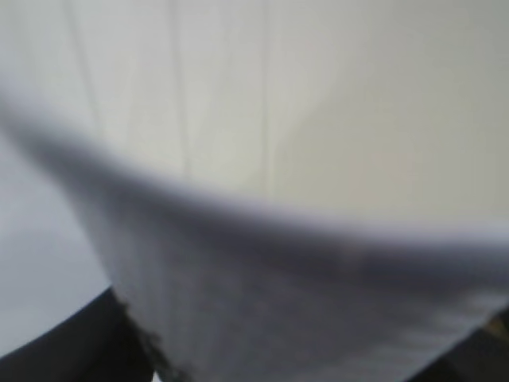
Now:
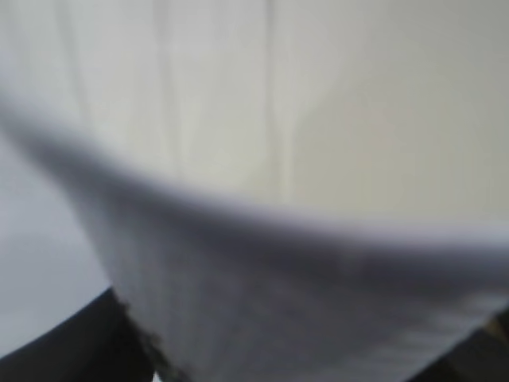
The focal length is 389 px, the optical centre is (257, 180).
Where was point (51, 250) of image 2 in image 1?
[56, 248]
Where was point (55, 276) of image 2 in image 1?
[60, 275]
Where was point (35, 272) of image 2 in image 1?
[40, 270]
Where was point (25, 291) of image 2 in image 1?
[30, 289]
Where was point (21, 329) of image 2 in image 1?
[26, 327]
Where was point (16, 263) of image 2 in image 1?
[22, 261]
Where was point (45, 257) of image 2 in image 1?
[51, 255]
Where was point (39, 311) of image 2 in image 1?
[44, 309]
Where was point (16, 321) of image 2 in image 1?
[21, 319]
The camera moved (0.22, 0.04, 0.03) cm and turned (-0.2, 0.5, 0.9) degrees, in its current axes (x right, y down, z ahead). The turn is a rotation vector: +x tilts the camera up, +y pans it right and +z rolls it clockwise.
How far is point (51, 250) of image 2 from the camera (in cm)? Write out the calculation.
Match in image 1: (56, 248)
Lens distortion: small
With the camera's turn undone = (56, 248) rotated by (0.2, -0.5, -0.9) degrees = (53, 250)
Parallax in x = 53 - 51 = 2 px, too small to triangulate
Estimated depth ≈ 34.9 cm
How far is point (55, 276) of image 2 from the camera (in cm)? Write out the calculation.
Match in image 1: (60, 275)
Lens distortion: small
With the camera's turn undone = (60, 275) rotated by (0.2, -0.5, -0.9) degrees = (57, 277)
Parallax in x = 57 - 55 = 2 px, too small to triangulate
Estimated depth ≈ 32.9 cm
